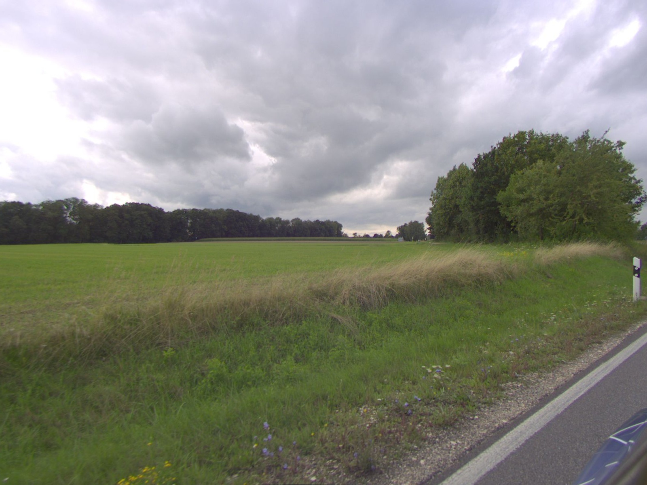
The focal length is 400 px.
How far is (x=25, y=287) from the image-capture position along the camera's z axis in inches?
389

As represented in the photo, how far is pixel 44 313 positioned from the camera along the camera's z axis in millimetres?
6497

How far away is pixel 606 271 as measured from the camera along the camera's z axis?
56.3ft

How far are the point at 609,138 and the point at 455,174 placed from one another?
3575cm

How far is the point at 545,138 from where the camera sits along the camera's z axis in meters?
40.8

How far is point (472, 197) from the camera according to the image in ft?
142

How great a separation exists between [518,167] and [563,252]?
2289 centimetres

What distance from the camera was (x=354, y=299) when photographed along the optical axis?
7479 millimetres

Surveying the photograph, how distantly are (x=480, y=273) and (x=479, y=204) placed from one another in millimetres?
31806

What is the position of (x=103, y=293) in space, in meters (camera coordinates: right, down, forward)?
(-5.25, 1.17, 9.29)

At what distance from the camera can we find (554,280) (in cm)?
1326

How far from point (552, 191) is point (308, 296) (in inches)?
1176

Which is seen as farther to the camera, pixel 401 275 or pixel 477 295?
pixel 477 295

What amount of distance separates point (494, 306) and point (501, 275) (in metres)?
2.22

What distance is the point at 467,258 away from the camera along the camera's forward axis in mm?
12082

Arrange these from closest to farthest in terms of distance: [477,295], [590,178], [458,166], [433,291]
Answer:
[433,291]
[477,295]
[590,178]
[458,166]

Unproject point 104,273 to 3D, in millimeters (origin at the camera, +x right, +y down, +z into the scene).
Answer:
(-8166, 1124, 14503)

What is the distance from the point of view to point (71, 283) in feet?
35.9

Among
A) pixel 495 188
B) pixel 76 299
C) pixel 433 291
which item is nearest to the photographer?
pixel 76 299

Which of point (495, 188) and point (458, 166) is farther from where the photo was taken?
point (458, 166)

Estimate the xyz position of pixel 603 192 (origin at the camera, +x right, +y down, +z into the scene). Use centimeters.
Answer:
(1741, -301, 2613)

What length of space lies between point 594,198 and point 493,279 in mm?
20789

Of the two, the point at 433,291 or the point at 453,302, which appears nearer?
the point at 453,302
